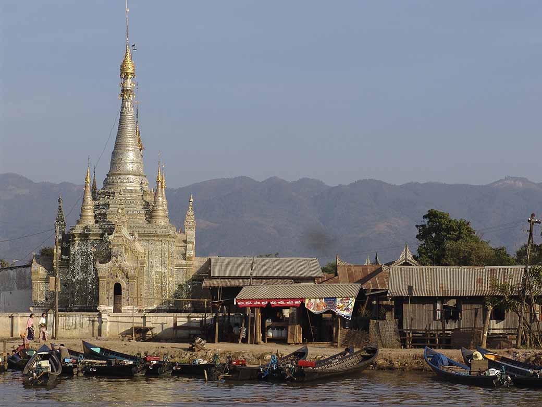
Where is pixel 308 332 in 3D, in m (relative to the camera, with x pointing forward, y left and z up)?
(51.25, -1.90, -6.56)

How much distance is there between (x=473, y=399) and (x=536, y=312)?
497 inches

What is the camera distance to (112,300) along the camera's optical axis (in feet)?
211

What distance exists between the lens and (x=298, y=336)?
1967 inches

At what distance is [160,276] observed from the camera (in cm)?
6700

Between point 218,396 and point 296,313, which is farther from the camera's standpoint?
point 296,313

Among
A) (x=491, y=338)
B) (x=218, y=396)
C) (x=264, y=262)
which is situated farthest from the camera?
(x=264, y=262)

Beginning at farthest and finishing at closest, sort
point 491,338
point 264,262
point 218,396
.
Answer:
point 264,262
point 491,338
point 218,396

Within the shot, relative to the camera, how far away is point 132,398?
124 feet

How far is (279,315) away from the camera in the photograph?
52281mm

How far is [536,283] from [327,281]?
17.8 m

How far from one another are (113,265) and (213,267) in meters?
8.10

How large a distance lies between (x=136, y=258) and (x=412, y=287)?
2330 cm

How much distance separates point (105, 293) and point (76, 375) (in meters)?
21.2

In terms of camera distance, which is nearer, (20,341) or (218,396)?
(218,396)

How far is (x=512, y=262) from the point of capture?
2970 inches

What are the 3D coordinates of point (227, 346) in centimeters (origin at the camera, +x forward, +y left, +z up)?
(4816, 209, -684)

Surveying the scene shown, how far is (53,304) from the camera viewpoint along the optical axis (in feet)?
219

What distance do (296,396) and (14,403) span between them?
10.3 m

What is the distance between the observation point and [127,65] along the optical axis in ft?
240

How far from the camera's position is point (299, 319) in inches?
1980

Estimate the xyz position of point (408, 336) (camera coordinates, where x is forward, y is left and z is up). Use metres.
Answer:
(47.69, -6.53, -6.33)

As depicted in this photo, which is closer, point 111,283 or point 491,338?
point 491,338
